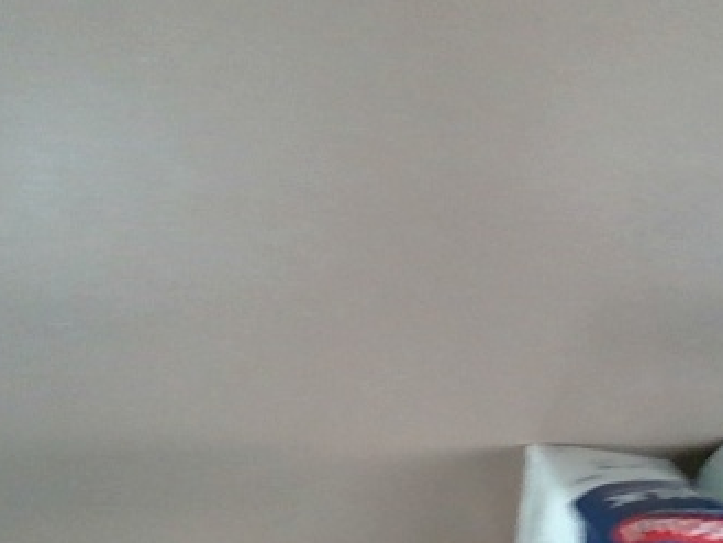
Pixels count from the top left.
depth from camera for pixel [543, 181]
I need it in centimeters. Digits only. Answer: 42.7
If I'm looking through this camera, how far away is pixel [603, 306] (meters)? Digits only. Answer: 0.426
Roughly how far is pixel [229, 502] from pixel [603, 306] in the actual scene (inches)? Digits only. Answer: 8.6
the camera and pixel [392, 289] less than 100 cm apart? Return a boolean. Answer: true
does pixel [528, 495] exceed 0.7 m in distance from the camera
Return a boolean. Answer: false
